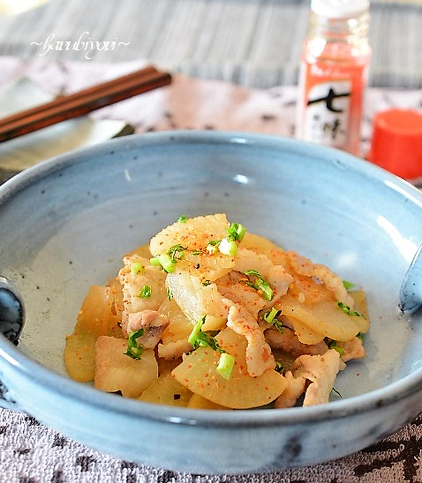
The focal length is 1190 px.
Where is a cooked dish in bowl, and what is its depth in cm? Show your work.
Pixel: (218, 323)
Opposite edges: (75, 327), (368, 321)
Size in the image = sqrt((368 - 75)^2 + (327 - 321)^2) = 293 px
Real size: about 12.9 cm
Distance = focal length * real size / size in the image = 1190 * 12.9 / 293 = 52.4 cm
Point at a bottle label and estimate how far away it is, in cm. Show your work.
Pixel: (328, 113)
Opposite edges: (323, 144), (333, 80)
Size in the image = sqrt((333 - 323)^2 + (144 - 80)^2) = 65 px
Real size: about 3.8 cm
Distance = focal length * real size / size in the image = 1190 * 3.8 / 65 = 69.6 cm
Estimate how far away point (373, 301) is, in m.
0.576
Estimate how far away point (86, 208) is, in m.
0.615
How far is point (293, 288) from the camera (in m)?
0.539
